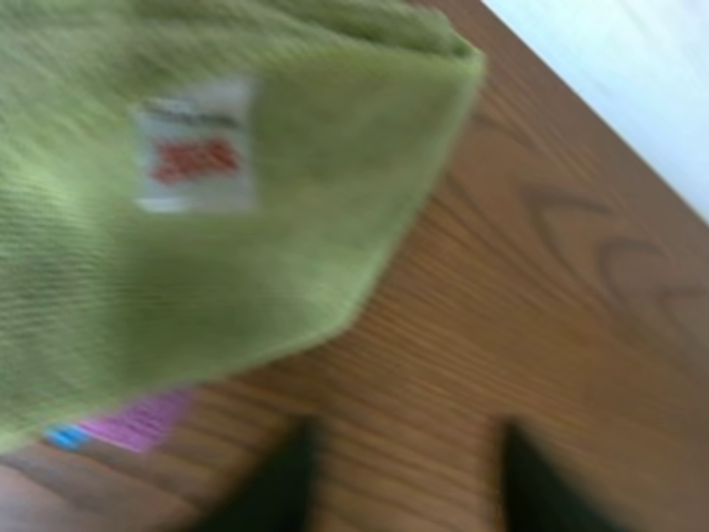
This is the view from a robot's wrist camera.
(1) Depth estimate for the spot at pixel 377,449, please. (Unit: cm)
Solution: 28.7 centimetres.
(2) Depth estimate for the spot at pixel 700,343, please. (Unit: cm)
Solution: 47.4 centimetres.
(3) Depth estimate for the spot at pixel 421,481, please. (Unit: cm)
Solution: 30.3 centimetres.
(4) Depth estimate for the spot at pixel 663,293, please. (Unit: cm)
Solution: 43.7 centimetres.
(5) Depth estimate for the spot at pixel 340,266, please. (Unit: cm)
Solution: 16.6 centimetres.
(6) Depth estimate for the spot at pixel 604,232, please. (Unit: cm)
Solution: 39.1 centimetres.
